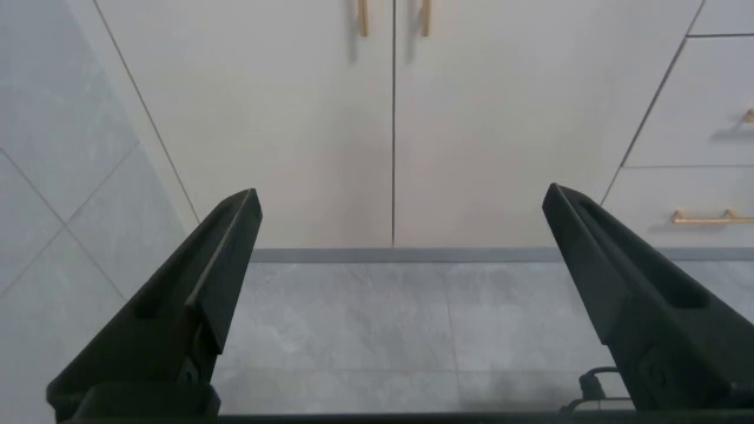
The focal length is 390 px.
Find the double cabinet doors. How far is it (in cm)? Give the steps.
Pixel: (295, 118)
Edges: (156, 124), (639, 124)
Size in the image = 639 − 156 = 483 px
Actual size ≈ 72.2 cm
Distance from the camera = focal length × actual size / size in the image = 390 × 72.2 / 483 = 58.3 cm
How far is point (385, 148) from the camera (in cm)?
60.2
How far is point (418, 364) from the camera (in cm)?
73.7
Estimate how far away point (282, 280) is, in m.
0.87
